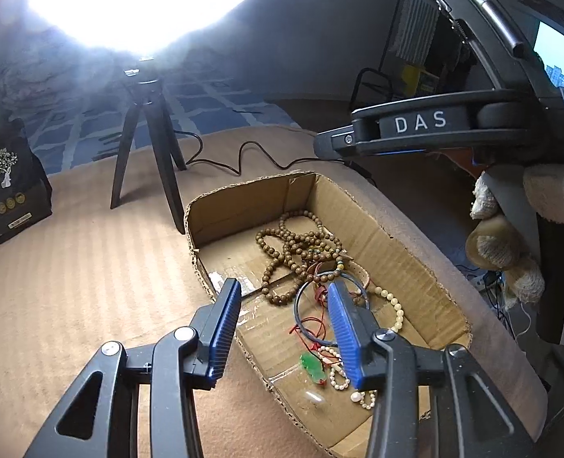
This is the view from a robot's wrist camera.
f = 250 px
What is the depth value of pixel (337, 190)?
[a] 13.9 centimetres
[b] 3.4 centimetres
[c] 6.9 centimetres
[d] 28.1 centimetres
[d]
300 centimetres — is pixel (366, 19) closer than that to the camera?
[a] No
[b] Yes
[b]
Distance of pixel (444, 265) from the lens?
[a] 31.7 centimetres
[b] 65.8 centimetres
[a]
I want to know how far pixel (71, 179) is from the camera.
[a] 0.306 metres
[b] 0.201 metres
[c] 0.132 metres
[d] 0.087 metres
[a]
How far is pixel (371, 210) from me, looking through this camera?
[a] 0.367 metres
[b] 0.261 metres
[a]
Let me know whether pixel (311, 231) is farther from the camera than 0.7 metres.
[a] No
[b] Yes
[a]
